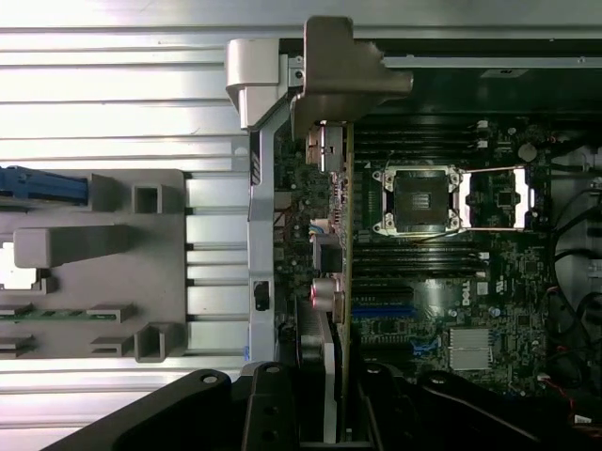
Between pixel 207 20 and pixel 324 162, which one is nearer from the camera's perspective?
pixel 324 162

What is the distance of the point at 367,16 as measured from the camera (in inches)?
15.80

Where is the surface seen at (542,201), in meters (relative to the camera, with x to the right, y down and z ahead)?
(0.260, -0.030, 0.394)

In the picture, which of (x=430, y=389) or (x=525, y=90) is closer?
(x=430, y=389)

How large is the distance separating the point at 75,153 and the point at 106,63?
0.10 metres

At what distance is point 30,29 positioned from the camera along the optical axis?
40.3cm

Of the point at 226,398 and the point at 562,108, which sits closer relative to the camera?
the point at 226,398

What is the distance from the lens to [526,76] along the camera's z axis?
27.9 cm

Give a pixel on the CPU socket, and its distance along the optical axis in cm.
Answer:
(419, 199), 39.0 cm

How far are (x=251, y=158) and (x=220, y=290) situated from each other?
0.20 metres

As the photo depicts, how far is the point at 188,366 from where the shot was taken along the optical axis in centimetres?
41.4

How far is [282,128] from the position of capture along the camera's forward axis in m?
0.27

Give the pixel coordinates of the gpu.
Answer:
(336, 226)

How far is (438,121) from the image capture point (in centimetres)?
38.7

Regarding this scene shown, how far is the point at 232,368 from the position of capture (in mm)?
414

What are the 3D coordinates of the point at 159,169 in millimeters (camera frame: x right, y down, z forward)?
(-154, -66, 403)

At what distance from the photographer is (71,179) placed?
0.34m

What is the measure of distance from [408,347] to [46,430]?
0.41 m

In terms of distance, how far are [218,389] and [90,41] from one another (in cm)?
44.7
